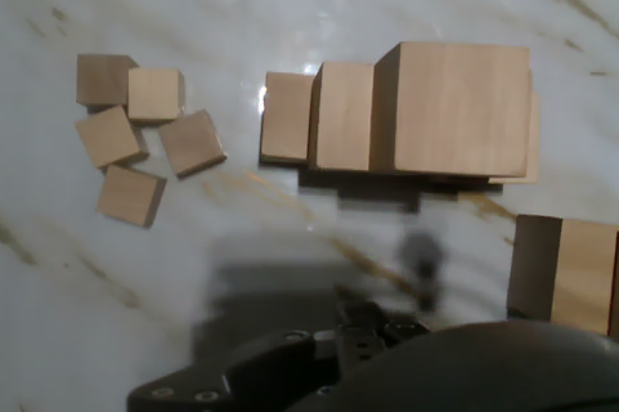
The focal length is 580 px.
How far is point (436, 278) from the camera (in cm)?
36.4
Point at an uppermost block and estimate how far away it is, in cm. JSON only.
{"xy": [101, 68], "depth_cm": 33.6}
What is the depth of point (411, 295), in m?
0.364
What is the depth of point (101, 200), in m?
0.337
